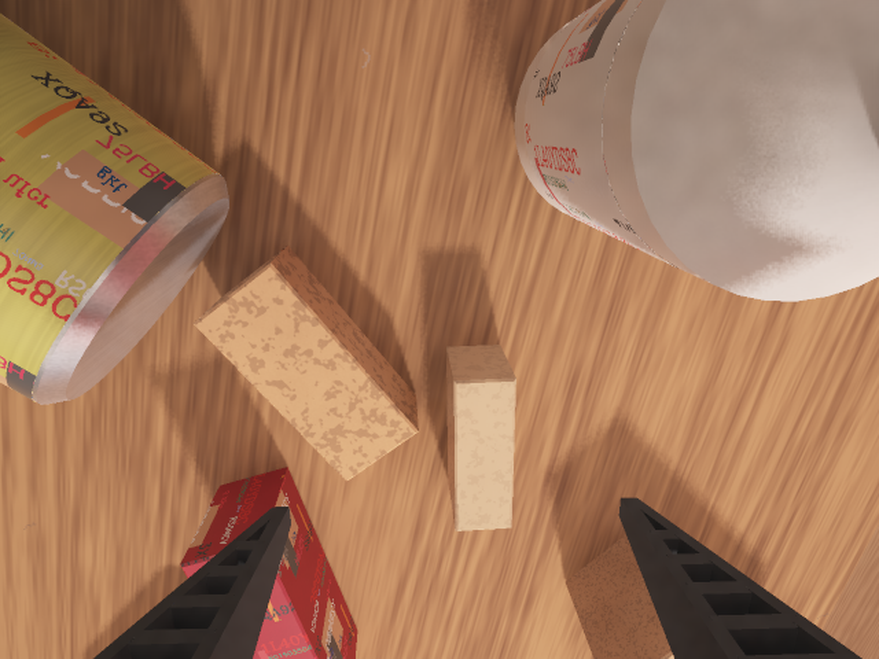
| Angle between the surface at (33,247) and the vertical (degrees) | 70 |
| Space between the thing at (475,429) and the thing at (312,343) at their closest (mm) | 11 |
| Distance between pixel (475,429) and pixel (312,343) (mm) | 58 |
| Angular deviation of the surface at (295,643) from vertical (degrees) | 90 |
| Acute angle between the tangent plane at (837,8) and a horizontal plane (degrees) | 54 |
